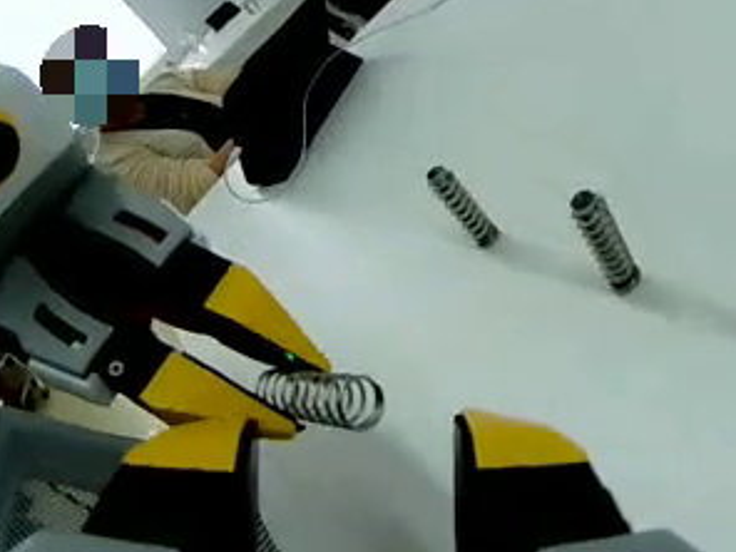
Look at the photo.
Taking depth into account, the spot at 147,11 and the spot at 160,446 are 470 cm apart.
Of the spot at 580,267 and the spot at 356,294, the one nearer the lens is the spot at 580,267.
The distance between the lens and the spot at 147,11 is 378 cm.
